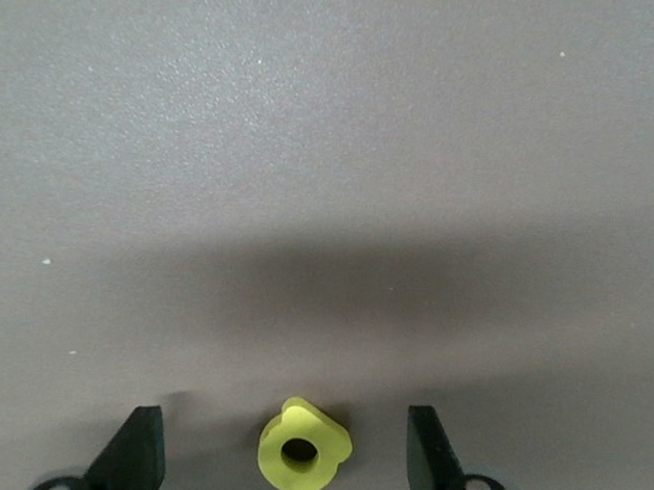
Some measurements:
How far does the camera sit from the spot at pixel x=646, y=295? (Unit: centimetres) 17.4 centimetres
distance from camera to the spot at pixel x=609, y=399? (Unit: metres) 0.178 metres
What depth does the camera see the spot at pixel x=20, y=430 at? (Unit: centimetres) 16.8 centimetres
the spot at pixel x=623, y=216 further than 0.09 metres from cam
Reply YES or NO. YES
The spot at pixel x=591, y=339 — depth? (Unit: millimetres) 175 millimetres
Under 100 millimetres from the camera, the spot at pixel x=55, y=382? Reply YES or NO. NO
